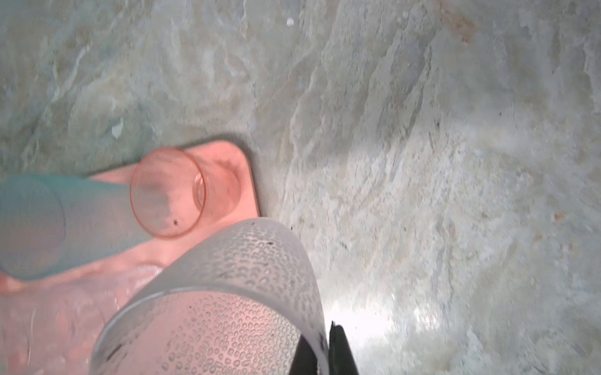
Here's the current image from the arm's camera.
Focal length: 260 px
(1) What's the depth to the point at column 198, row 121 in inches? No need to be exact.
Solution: 12
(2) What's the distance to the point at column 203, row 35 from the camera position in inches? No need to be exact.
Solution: 12
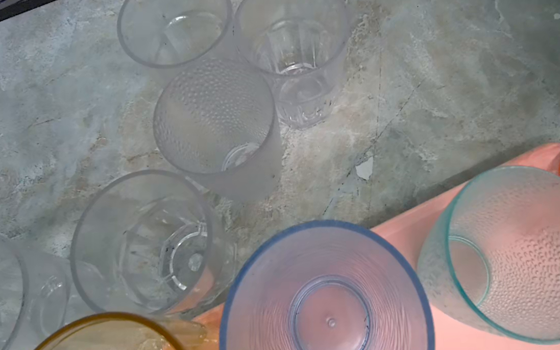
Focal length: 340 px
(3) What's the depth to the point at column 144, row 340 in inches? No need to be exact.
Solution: 6
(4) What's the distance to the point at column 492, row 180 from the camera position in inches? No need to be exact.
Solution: 6
